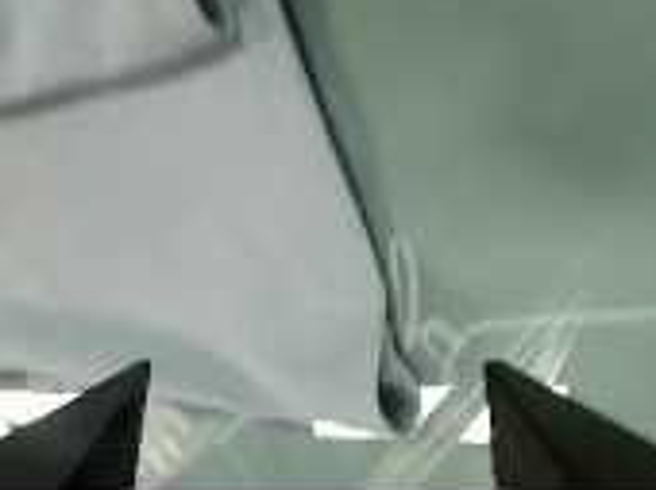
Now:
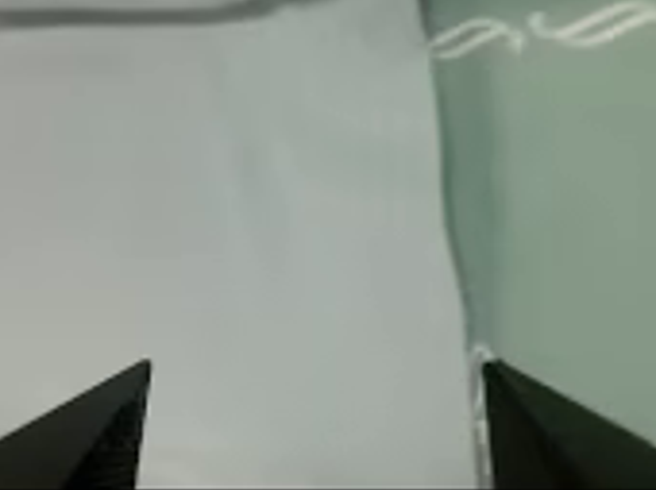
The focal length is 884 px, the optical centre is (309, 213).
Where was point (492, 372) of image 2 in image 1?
on the gripper
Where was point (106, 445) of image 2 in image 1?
on the gripper
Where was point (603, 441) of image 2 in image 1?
on the gripper
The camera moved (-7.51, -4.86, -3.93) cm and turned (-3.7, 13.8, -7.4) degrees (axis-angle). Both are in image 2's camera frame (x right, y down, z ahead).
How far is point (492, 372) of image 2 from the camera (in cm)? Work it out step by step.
In image 1: it moves with the camera, so can't triangulate
Estimated depth ≈ 19.0 cm
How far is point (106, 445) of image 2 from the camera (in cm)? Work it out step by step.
In image 1: it moves with the camera, so can't triangulate
Estimated depth ≈ 16.2 cm
